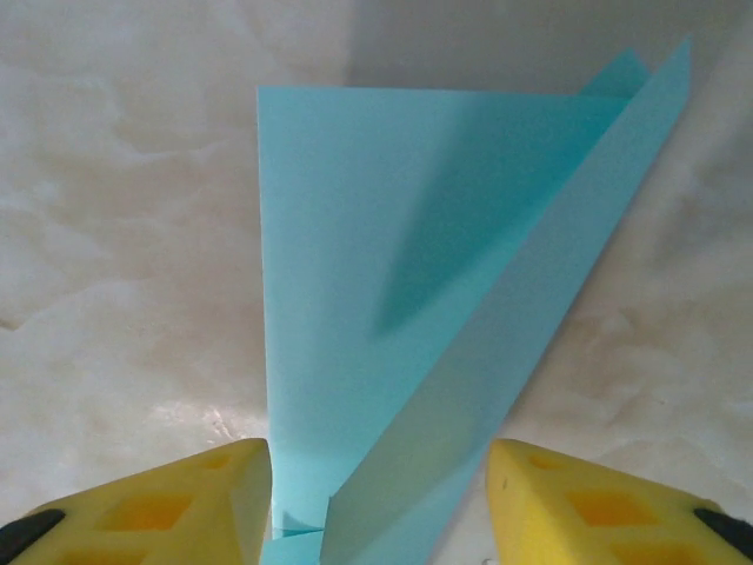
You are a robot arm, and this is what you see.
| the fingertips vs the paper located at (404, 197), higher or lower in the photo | lower |
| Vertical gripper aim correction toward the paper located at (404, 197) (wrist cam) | up |
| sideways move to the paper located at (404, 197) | right by 0.005 m |
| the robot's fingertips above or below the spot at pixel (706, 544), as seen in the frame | above |
